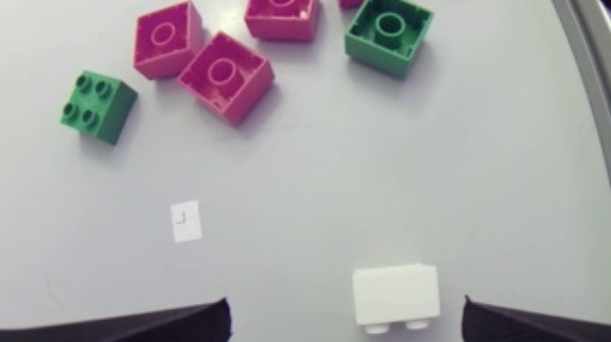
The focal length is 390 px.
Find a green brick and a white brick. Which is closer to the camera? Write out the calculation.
Green brick: at (98, 106), depth ≈ 16.2 cm
White brick: at (392, 294), depth ≈ 14.1 cm
Compare the depths: 14.1 < 16.2
Closer to the camera: white brick
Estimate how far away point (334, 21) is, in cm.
18.5
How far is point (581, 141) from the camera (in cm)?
17.7
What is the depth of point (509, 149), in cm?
17.7
